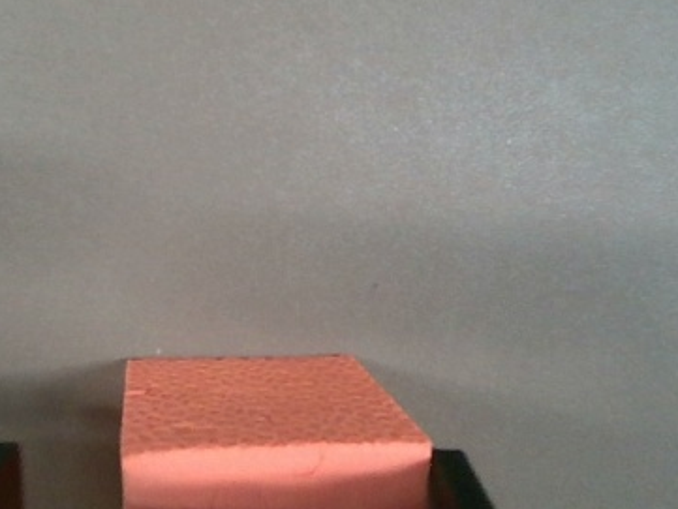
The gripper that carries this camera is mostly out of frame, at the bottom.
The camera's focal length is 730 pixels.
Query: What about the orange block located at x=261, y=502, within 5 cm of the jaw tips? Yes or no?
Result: Yes
